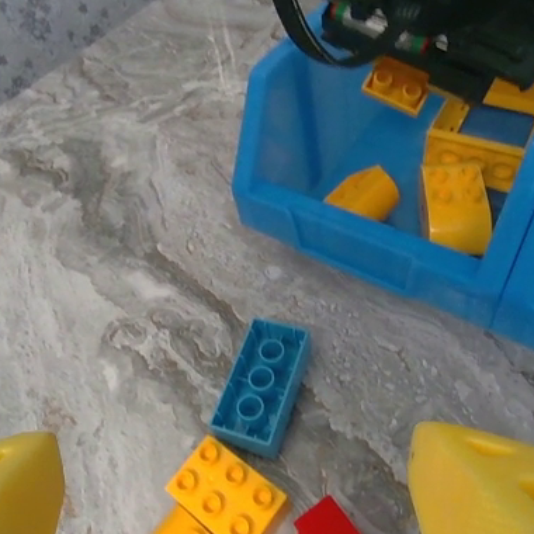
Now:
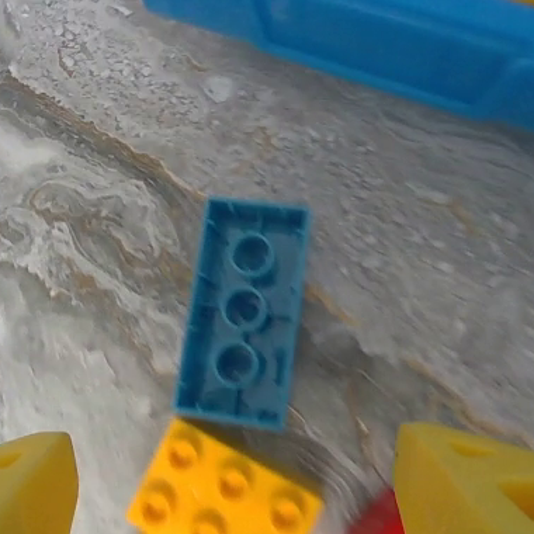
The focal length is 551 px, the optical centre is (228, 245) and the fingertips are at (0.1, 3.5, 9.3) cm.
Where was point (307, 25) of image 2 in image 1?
[320, 238]
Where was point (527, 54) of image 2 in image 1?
[418, 258]
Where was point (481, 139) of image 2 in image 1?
[421, 319]
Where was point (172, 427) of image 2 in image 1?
[205, 439]
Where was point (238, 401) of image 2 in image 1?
[248, 428]
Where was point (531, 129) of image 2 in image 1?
[437, 307]
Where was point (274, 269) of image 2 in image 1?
[284, 362]
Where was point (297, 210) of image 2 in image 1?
[301, 330]
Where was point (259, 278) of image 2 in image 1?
[273, 364]
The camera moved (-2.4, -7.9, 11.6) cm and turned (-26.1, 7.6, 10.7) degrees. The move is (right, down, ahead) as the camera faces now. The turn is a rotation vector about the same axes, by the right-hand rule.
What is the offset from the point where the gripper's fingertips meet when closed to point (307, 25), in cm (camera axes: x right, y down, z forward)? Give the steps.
Same point in image 1: (320, 238)
Lens distortion: small
With the camera's turn undone = (320, 238) rotated by (26.1, -7.6, -10.7) degrees = (223, -43)
Disparity in x = 223 - 307 = -84 px
Pixels from centre = 223 - 228 = -5 px
Depth = (focal length * move right - pixels from centre * move ahead) / disparity = (551 * (-2.4) - (-5) * 11.6) / (-84) = (-1322.4 - (-58)) / (-84) = -1264.4 / (-84) = 15.1 cm
Right of the camera = (x - centre x) * depth / focal length = (307 - 228) * 15.1 / 551 = 2.2 cm
Down from the camera = (y - centre y) * depth / focal length = (25 - 245) * 15.1 / 551 = -6.0 cm
Offset = (right, down, depth) - fingertips = (2.2, -6.0, 15.1) - (0.1, 3.5, 9.3) = (2.1, -9.5, 5.8) cm
Would the fingertips close on that exact spot? no
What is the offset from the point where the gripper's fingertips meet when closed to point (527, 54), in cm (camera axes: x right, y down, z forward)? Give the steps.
Same point in image 1: (418, 258)
Lens distortion: small
With the camera's turn undone = (418, 258) rotated by (26.1, -7.6, -10.7) degrees = (329, -36)
Disparity in x = 329 - 527 = -198 px
Pixels from centre = 329 - 228 = 101 px
Depth = (focal length * move right - pixels from centre * move ahead) / disparity = (551 * (-2.4) - 101 * 11.6) / (-198) = (-1322.4 - 1171.6) / (-198) = -2494 / (-198) = 12.6 cm
Right of the camera = (x - centre x) * depth / focal length = (527 - 228) * 12.6 / 551 = 6.8 cm
Down from the camera = (y - centre y) * depth / focal length = (54 - 245) * 12.6 / 551 = -4.4 cm
Offset = (right, down, depth) - fingertips = (6.8, -4.4, 12.6) - (0.1, 3.5, 9.3) = (6.7, -7.9, 3.3) cm
Would the fingertips close on that exact spot? no
